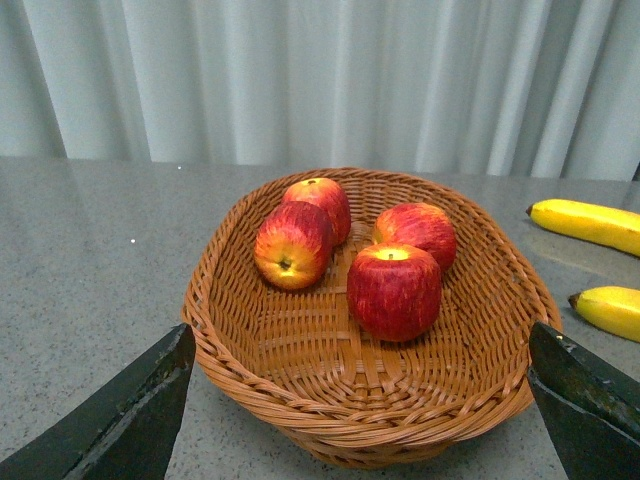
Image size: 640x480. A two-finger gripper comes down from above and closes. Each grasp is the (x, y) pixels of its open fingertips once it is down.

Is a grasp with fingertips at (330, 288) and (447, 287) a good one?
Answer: Yes

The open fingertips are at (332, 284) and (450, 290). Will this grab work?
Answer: Yes

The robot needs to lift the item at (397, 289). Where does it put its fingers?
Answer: [[333, 286], [457, 303]]

